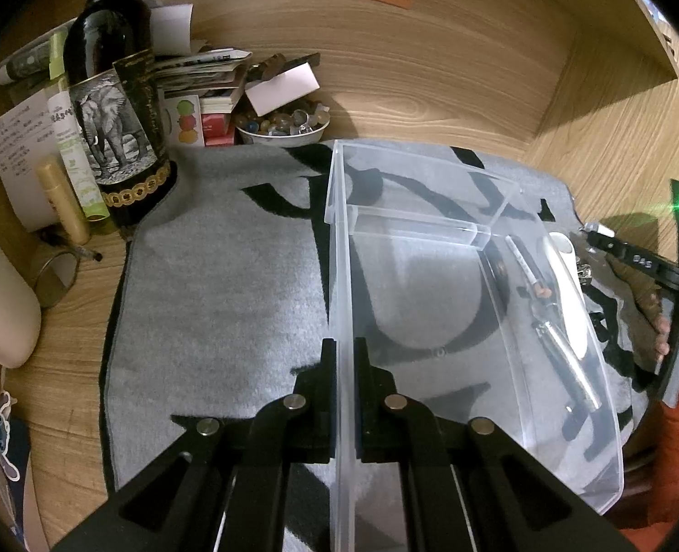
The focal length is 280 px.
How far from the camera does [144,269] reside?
178 millimetres

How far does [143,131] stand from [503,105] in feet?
1.632

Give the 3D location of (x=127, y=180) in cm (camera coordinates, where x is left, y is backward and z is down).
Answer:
(15.7, -15.3, -7.0)

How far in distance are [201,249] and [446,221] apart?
20.7cm

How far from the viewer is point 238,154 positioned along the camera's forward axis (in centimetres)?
24.1

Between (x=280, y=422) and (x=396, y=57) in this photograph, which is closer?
(x=280, y=422)

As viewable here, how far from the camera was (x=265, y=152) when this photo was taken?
251mm

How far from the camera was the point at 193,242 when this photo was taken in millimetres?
200

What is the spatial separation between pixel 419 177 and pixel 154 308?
0.219 metres

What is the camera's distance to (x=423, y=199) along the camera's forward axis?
0.715ft

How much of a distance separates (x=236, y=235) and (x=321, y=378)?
0.159m

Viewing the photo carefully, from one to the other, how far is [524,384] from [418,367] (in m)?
0.093

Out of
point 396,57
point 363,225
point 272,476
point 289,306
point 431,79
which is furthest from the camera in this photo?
point 431,79

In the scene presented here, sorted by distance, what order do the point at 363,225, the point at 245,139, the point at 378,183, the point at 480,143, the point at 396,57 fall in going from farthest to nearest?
the point at 480,143
the point at 396,57
the point at 245,139
the point at 363,225
the point at 378,183

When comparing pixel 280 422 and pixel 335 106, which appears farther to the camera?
pixel 335 106

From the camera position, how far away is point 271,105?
0.798 ft

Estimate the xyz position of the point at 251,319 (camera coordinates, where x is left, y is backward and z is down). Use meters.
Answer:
(0.057, -0.175, 0.028)

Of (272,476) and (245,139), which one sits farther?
(245,139)

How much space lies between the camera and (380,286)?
20.5cm

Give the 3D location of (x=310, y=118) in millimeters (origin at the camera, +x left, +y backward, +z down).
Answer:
(32, -265, -169)

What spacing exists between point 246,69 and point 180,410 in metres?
0.303

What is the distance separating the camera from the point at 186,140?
218 mm

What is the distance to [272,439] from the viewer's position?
0.061m
